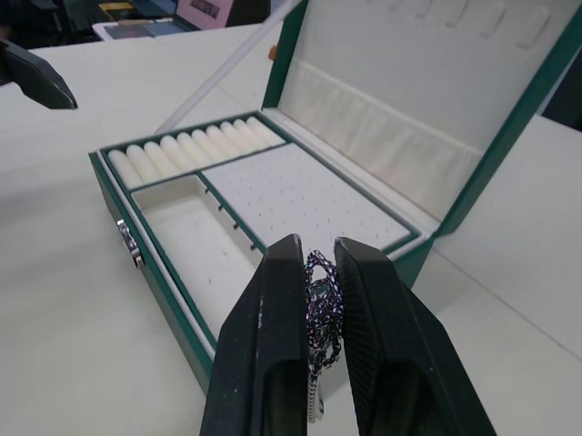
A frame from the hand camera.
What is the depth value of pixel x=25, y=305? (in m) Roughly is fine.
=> 0.25
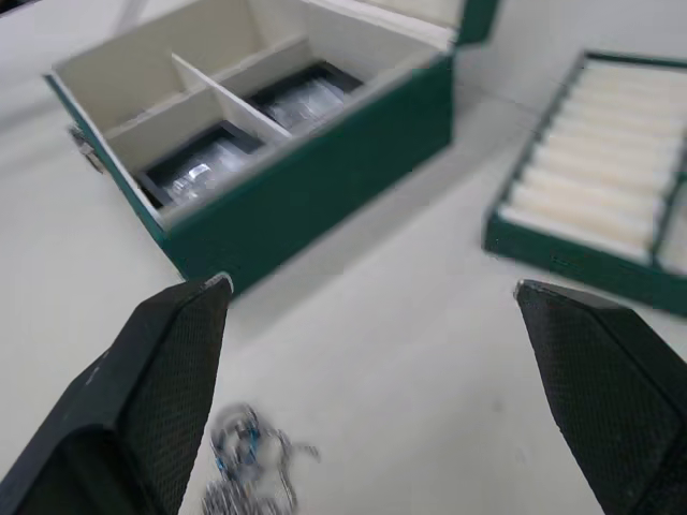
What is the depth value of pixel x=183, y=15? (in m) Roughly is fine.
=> 0.32
